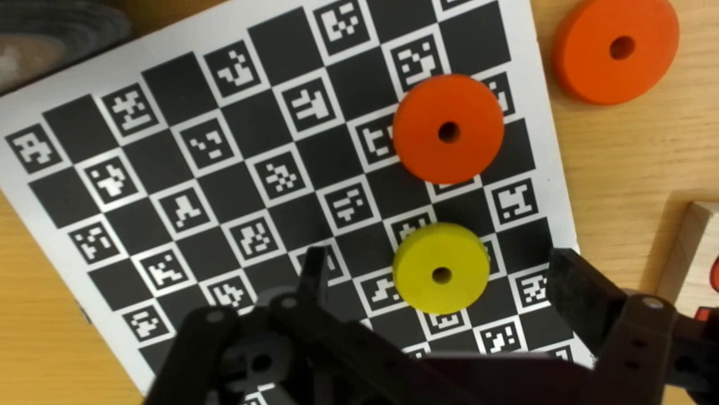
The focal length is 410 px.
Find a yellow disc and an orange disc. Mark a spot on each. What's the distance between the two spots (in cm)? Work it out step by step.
Yellow disc: at (440, 266), depth ≈ 15.6 cm
Orange disc: at (447, 135), depth ≈ 14.3 cm
Difference in the image plane ≈ 4.7 cm
Depth difference = 15.6 - 14.3 = 1.3 cm
Total distance = √(difference in the image plane² + depth difference²) = √(4.7² + 1.3²) = 4.9 cm
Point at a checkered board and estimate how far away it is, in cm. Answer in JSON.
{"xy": [198, 158], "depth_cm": 15.2}
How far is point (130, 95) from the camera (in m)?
0.145
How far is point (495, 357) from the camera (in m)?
0.096
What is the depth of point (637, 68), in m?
0.136
